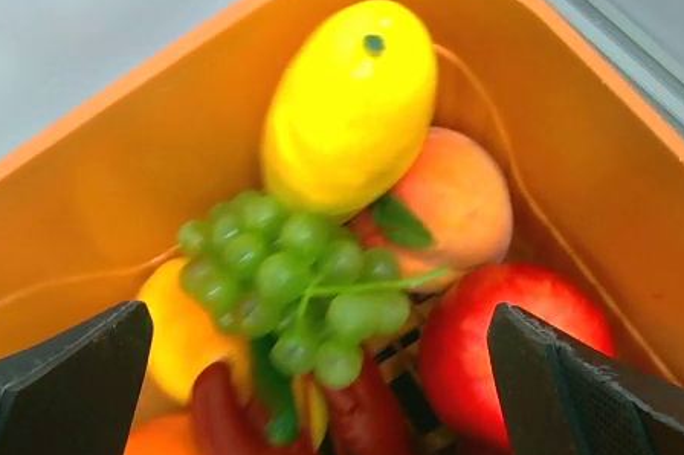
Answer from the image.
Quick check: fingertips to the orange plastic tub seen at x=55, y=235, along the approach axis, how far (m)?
0.078m
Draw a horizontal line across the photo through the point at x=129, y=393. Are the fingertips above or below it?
above
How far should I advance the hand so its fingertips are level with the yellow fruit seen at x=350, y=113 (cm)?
7.5cm
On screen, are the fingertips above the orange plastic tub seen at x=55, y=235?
no
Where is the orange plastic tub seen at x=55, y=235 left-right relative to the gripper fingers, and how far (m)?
left by 0.108m
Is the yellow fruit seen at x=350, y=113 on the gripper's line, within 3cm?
yes
